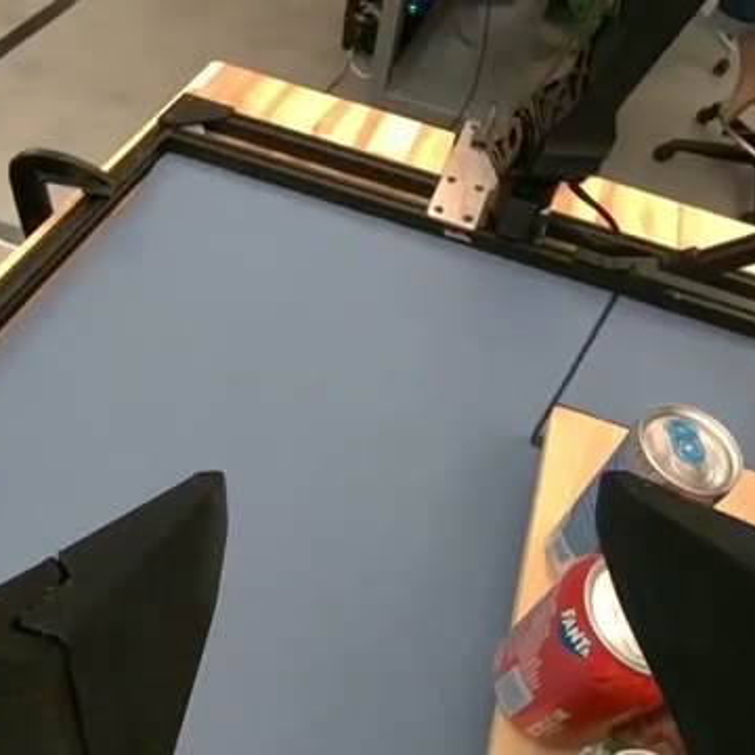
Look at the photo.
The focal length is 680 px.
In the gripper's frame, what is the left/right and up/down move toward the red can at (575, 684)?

Right by 0.087 meters, then down by 0.168 meters

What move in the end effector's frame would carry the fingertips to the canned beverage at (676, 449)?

Right by 0.148 meters, then down by 0.087 meters, then forward by 0.203 meters

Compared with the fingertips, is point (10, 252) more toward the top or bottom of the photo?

Top

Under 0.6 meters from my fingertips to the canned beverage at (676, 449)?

Yes

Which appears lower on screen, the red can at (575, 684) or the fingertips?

The red can at (575, 684)

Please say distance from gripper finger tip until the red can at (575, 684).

0.233 meters

